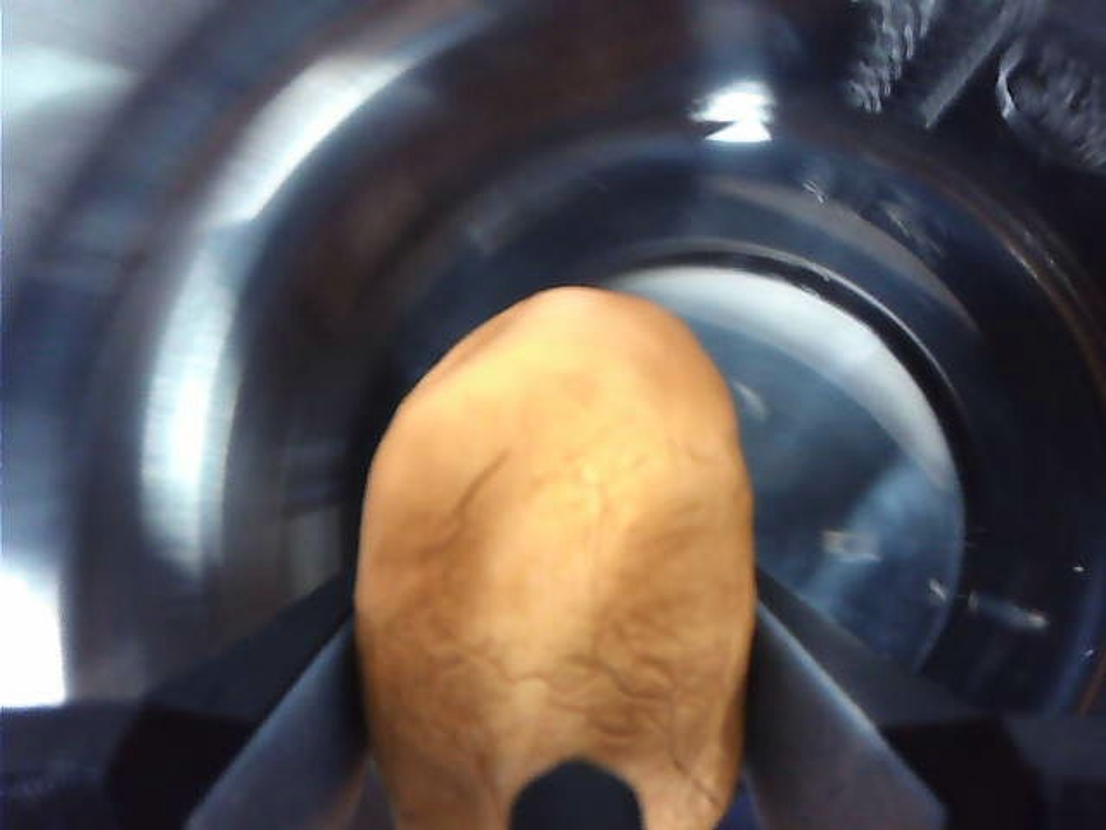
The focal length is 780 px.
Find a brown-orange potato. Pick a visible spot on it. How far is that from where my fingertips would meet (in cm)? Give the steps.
Where the fingertips would meet: at (566, 563), depth ≈ 13.4 cm
Brown-orange potato: at (553, 573), depth ≈ 8.4 cm
Forward = object depth − fingertip depth = 8.4 − 13.4 = -5.0 cm
Right of the fingertips ≈ -0.1 cm
Down from the fingertips ≈ -0.9 cm
Distance = √(forward² + right² + down²) = √((-5.0)² + (-0.1)² + (-0.9)²) = 5.1 cm
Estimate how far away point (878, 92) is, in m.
0.15
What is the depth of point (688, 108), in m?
0.17
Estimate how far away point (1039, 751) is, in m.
0.06
